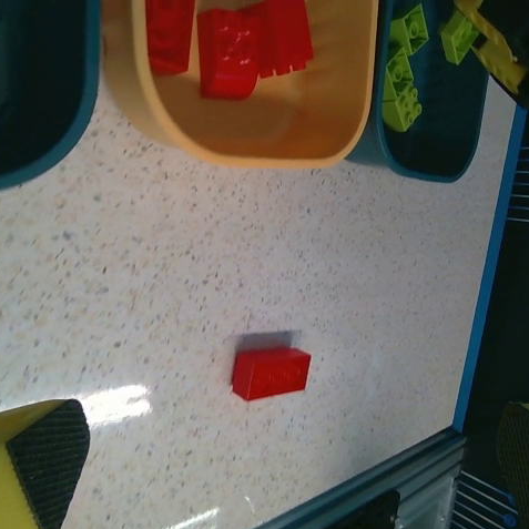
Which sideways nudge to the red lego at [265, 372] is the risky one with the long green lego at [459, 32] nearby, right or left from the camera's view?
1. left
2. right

2. right

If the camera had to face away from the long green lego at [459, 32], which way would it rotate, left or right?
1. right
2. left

2. left

